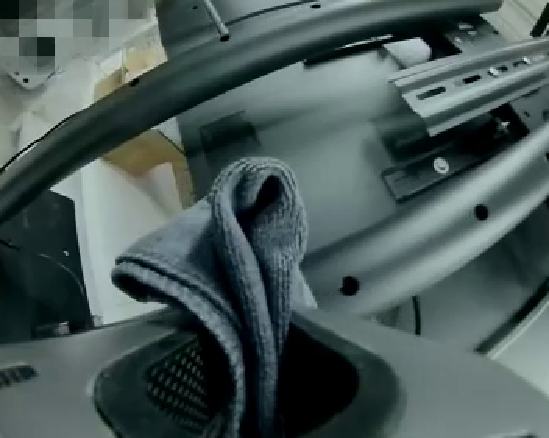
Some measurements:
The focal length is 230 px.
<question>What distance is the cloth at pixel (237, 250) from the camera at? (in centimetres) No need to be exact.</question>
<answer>8 centimetres.</answer>
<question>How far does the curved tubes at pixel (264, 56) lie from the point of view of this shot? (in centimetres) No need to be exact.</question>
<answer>17 centimetres.</answer>
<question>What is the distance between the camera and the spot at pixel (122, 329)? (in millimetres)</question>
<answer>68 millimetres.</answer>
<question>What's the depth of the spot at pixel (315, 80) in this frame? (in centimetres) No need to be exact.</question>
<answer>26 centimetres.</answer>
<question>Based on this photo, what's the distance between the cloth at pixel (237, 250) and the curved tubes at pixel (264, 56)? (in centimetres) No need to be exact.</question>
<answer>18 centimetres.</answer>
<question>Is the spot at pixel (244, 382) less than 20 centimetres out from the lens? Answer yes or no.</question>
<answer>Yes.</answer>
